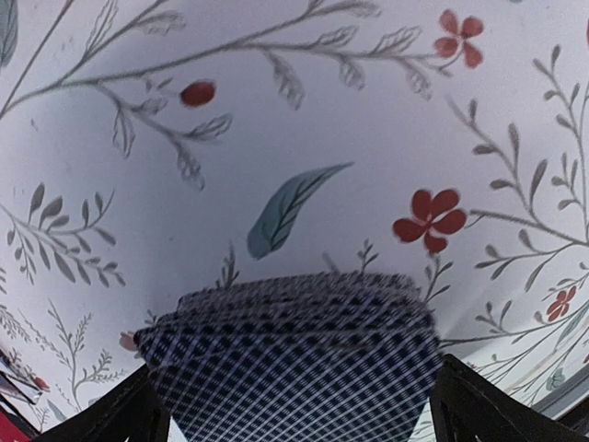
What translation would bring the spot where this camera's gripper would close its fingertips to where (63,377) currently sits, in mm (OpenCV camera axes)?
(-102, 16, 4)

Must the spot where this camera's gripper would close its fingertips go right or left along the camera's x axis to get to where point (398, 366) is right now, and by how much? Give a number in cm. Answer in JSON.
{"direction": "right", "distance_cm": 2.0}

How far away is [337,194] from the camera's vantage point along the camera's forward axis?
0.072 meters

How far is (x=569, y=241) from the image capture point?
79 mm

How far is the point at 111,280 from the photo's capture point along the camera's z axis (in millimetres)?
79

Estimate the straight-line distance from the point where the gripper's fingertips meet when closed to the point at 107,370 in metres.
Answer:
0.073

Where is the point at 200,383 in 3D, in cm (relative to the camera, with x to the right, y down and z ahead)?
(-2.1, 3.6, 6.1)

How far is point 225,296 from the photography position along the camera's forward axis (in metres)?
0.080

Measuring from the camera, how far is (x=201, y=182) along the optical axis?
0.070 metres

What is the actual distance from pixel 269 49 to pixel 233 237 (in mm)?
44

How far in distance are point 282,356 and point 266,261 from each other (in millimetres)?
26

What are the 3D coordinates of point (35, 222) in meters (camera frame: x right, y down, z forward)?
(-0.079, 0.001, 0.072)

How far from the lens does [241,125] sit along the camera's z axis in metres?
0.066

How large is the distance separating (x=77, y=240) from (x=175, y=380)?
0.049m

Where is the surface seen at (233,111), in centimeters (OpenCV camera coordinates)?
(-1.4, -2.3, 6.5)

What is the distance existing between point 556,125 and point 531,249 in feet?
0.127

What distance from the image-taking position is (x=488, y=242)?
0.078 m

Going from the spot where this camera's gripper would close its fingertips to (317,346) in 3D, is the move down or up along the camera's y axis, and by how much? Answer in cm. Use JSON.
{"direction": "up", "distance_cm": 2.8}

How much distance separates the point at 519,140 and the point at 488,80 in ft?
0.061

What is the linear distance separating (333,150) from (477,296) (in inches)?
2.52

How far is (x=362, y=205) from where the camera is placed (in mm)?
73

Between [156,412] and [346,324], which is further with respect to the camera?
[156,412]

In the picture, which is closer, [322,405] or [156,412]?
[322,405]

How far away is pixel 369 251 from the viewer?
7.8cm
